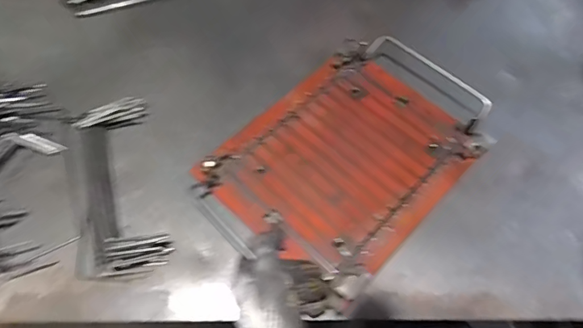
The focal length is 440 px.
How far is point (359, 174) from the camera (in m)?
0.536
